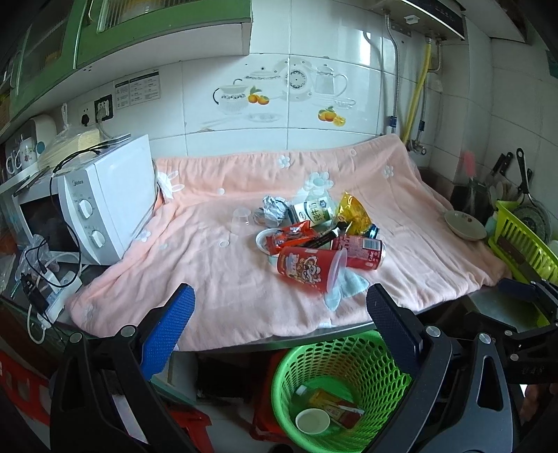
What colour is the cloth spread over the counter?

The cloth on the counter is pale pink.

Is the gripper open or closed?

It is open.

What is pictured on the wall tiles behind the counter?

The tiles show pictures of kitchenware and orange fruit.

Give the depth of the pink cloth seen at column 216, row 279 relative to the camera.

39.5 cm

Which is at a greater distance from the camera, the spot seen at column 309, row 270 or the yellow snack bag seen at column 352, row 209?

the yellow snack bag

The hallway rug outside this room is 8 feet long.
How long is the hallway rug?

The hallway rug is 8 feet long.

